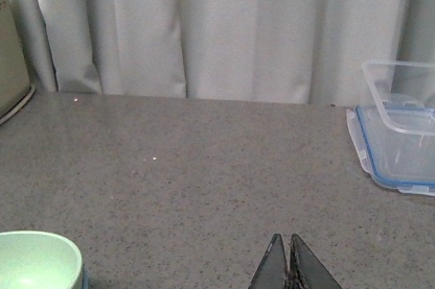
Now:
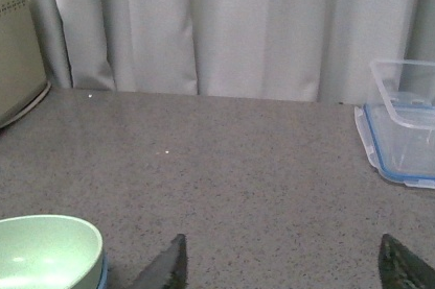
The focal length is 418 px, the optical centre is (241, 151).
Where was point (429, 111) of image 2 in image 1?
[422, 113]
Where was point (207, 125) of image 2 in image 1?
[196, 130]
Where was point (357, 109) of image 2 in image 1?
[349, 111]
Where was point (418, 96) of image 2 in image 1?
[411, 98]
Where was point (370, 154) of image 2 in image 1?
[363, 159]
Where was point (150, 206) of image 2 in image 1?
[136, 216]
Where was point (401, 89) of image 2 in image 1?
[393, 90]
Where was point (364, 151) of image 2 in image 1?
[356, 156]
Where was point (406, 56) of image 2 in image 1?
[398, 57]
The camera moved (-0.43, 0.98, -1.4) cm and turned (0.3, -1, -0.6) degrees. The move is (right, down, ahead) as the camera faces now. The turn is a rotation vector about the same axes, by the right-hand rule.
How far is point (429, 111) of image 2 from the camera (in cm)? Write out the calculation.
In image 1: (422, 113)
Lens distortion: small
Corrected for the turn = (422, 113) rotated by (-0.3, 1, 0.6) degrees = (431, 117)
Parallax in y = 117 - 111 = 6 px, too small to triangulate
Estimated depth: about 62.4 cm
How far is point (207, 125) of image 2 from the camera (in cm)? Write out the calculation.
In image 1: (196, 130)
Lens distortion: small
Corrected for the turn = (196, 130) rotated by (-0.3, 1, 0.6) degrees = (204, 132)
Parallax in y = 132 - 125 = 7 px, too small to triangulate
Estimated depth: about 58.6 cm
